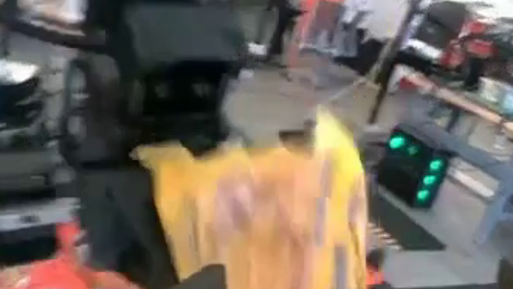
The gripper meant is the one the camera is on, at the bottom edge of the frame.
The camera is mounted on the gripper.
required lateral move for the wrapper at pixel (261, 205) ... left
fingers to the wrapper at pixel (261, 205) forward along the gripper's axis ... 66 mm
